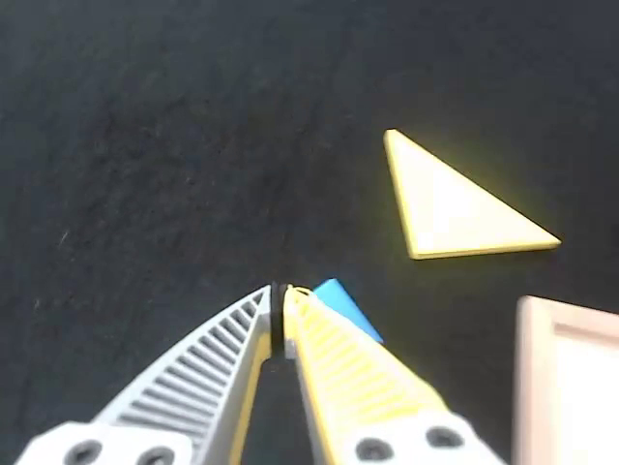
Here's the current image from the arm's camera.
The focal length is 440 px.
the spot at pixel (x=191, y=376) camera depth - 3.6 in
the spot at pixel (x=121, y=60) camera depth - 9.7 in
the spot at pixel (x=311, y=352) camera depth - 4.1 in
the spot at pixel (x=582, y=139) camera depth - 9.6 in
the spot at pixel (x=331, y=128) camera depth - 9.3 in
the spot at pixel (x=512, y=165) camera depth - 9.2 in
